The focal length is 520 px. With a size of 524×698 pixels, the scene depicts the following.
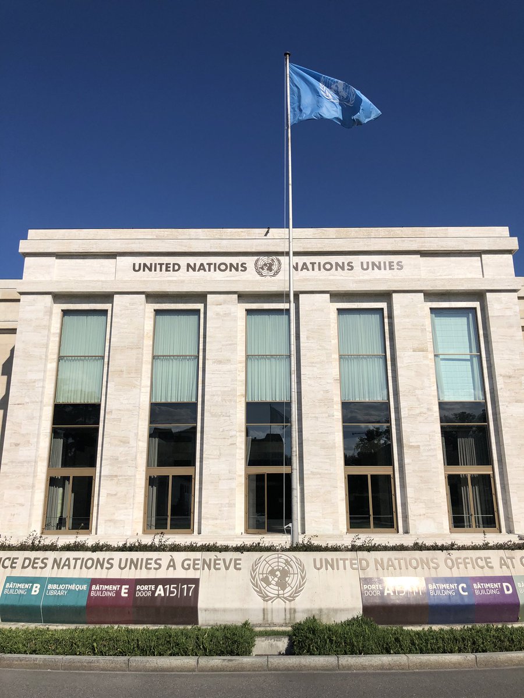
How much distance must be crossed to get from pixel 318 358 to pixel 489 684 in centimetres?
1485

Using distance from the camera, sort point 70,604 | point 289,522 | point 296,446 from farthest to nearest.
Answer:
point 289,522 > point 296,446 > point 70,604

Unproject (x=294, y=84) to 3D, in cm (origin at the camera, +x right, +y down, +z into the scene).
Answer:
(122, -985, 1933)

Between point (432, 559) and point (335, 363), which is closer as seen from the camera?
point (432, 559)

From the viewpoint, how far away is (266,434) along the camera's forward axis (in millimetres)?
22562

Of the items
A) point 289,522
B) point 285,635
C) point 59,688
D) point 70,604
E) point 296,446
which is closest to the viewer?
point 59,688

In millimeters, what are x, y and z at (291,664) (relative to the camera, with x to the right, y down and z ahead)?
(581, 6238, 10281)

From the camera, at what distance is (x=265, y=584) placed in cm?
1412

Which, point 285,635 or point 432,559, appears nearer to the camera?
point 285,635

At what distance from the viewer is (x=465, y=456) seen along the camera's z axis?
73.7 ft

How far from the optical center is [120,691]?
920 cm

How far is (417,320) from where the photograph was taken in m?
23.6

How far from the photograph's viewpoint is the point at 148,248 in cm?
2452

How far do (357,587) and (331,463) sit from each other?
313 inches

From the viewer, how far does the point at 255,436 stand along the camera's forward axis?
22.5 metres

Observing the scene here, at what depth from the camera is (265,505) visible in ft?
71.8

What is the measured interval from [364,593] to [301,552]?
80.2 inches

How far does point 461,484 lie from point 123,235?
18965mm

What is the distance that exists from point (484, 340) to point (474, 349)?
0.59m

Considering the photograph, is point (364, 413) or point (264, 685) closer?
point (264, 685)

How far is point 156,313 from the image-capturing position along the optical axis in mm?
24422

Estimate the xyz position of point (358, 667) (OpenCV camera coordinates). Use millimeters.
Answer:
(1901, 6252, 10211)

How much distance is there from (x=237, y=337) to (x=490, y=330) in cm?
1146
